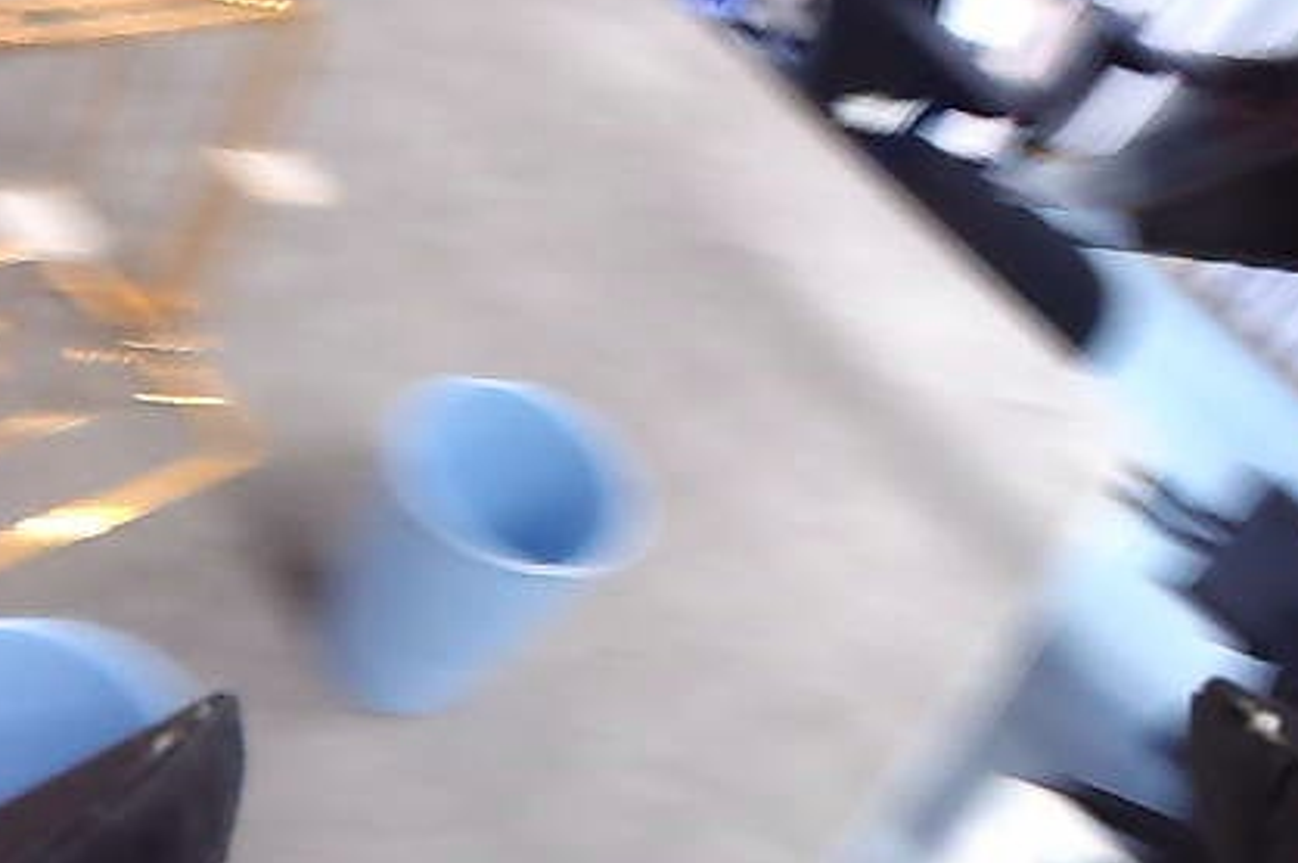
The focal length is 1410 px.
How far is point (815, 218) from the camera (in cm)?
91.3
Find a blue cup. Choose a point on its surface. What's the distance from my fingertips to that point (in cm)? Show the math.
Where the fingertips would meet: pixel (718, 733), depth ≈ 13.3 cm
Blue cup: pixel (504, 501), depth ≈ 49.8 cm
Ahead = object depth - fingertip depth = 49.8 - 13.3 = 36.5 cm
Right of the fingertips ≈ -7.6 cm
Down from the fingertips ≈ -0.8 cm
Straight-line distance = sqrt(ahead^2 + right^2 + down^2) = sqrt(36.5^2 + (-7.6)^2 + (-0.8)^2) = 37.3 cm
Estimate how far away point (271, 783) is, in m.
0.461
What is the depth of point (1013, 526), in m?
0.805
